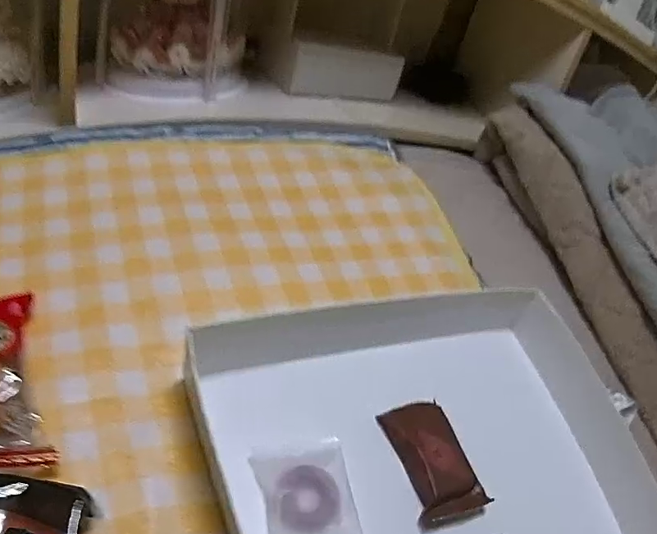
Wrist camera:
Between the spot at pixel (235,349) and the spot at pixel (224,230), the one more in the foreground is the spot at pixel (235,349).
The spot at pixel (118,504) and the spot at pixel (609,422) are 12.7 inches apart.
The depth at the spot at pixel (609,422) is 12.7 inches.
The vector from the spot at pixel (235,349) to the spot at pixel (307,285) has a length of 3.5 inches.
Compared with the spot at pixel (118,504), the spot at pixel (513,2) is farther from the lens by 23.3 inches.
The spot at pixel (29,348) sits 10.2 inches from the camera.
